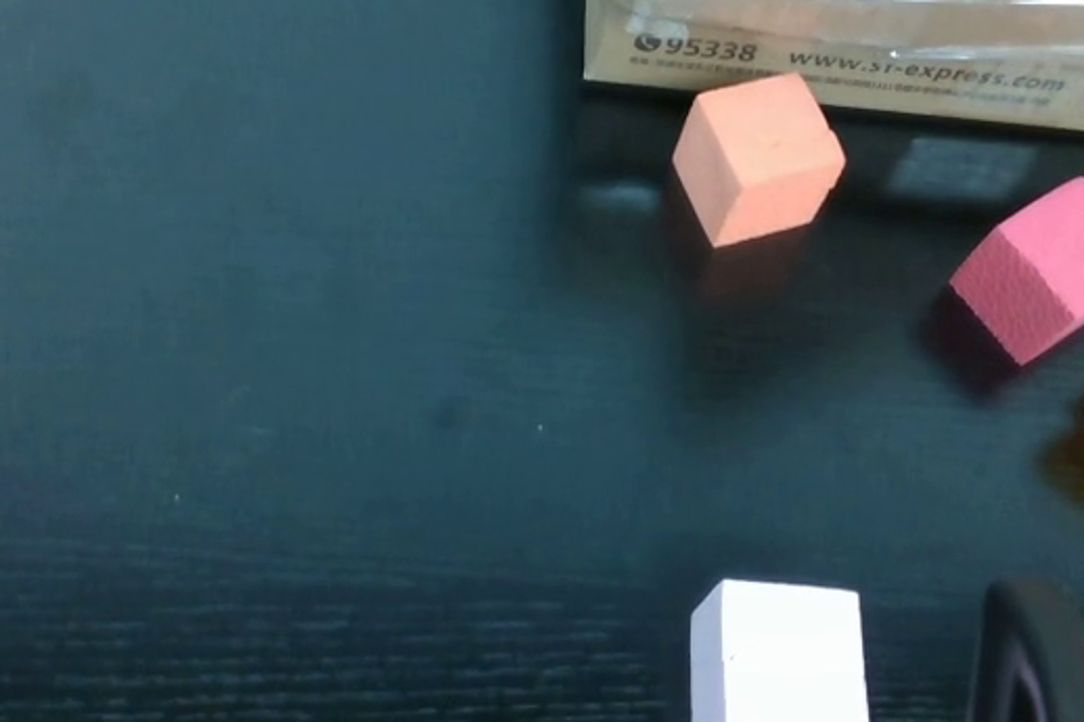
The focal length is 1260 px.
Q: If the photo were flipped upside down, which of the orange cube @ <756, 158> or the pale cube @ <777, 666> would end up nearer the bottom edge?
A: the orange cube
Q: Is a small leftward camera yaw a good way to centre the orange cube @ <756, 158>?
A: no
